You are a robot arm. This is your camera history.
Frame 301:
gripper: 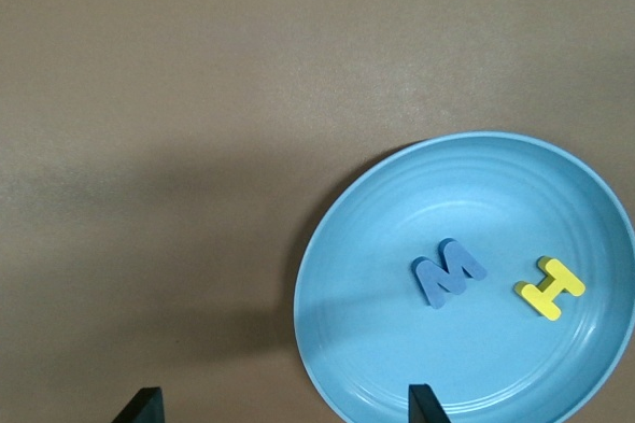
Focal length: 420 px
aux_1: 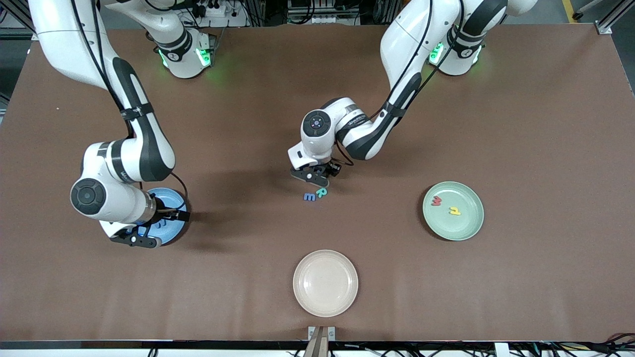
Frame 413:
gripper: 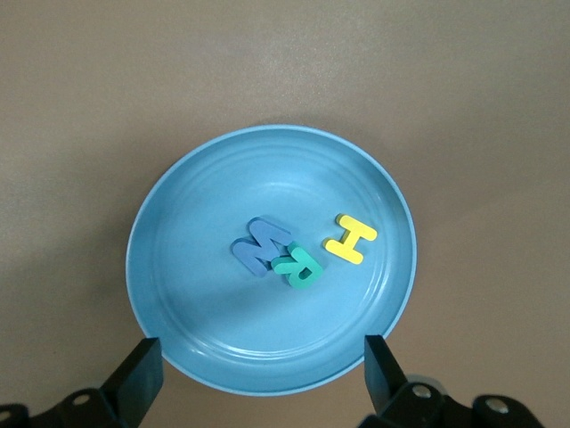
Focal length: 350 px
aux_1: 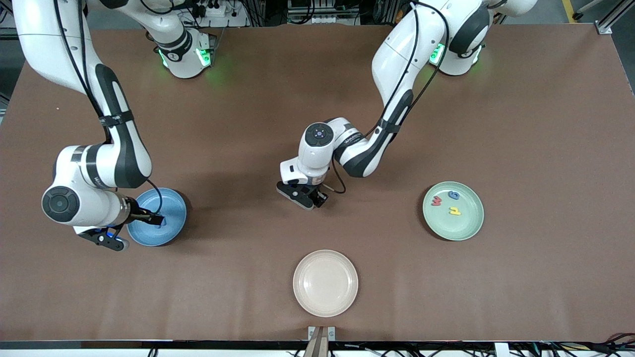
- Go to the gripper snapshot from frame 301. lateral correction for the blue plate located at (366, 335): right
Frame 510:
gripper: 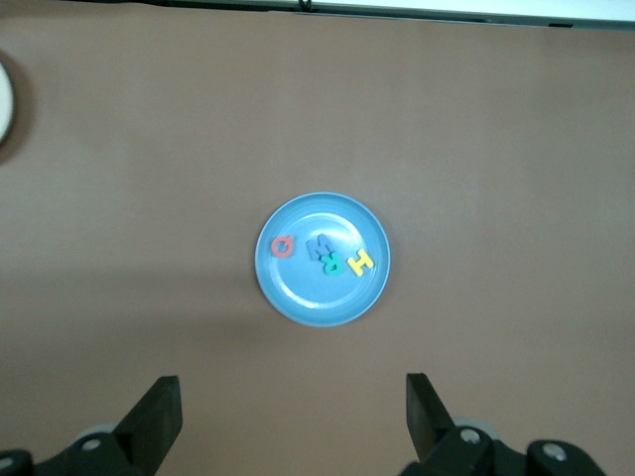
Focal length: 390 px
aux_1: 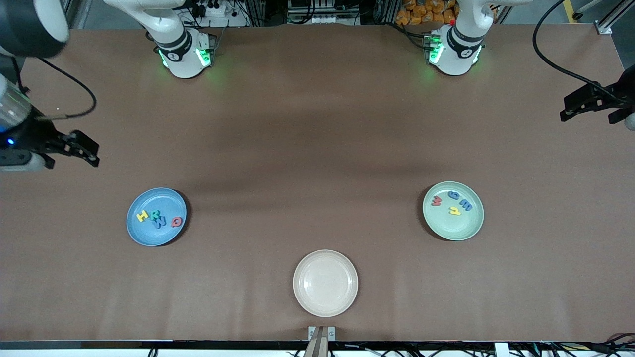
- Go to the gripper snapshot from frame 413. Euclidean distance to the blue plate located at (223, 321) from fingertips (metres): 0.104
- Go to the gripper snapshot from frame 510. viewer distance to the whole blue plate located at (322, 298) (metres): 0.582
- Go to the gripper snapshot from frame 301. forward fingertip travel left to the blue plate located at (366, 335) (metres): 0.094
